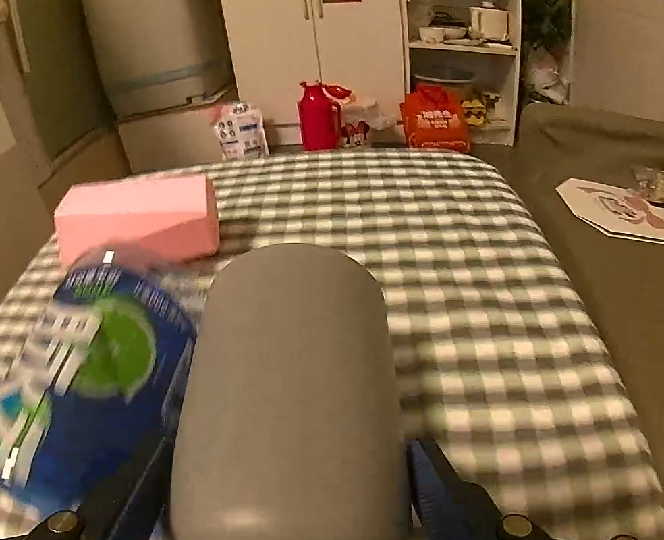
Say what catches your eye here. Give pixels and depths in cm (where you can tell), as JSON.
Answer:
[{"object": "checked tablecloth", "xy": [460, 297], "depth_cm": 21.8}, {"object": "grey cup", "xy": [285, 418], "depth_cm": 9.1}, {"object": "pink box", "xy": [140, 223], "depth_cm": 22.2}, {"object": "blue-labelled water bottle", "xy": [82, 378]}]

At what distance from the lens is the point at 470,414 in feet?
0.528

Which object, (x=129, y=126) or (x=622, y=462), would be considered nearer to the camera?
(x=622, y=462)

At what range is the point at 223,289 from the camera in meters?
0.131

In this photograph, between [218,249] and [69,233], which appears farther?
[218,249]

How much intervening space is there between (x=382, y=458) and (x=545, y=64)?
7.038ft

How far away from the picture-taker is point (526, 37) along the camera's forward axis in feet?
4.989

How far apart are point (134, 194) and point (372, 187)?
17.5cm

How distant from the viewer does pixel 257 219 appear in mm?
296

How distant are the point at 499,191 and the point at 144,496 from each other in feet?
1.031

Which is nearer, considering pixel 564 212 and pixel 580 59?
pixel 564 212

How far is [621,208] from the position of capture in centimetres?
68.3

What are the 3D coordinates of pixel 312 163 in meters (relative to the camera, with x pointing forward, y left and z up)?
(0.362, 0.016, 0.095)

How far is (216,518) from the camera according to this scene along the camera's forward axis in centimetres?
7.4

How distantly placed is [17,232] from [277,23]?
4.064ft

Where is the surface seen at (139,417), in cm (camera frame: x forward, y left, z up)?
(12.1, 6.4, -4.8)

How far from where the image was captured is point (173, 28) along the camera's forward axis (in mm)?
1375

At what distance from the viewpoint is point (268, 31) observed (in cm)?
148.3
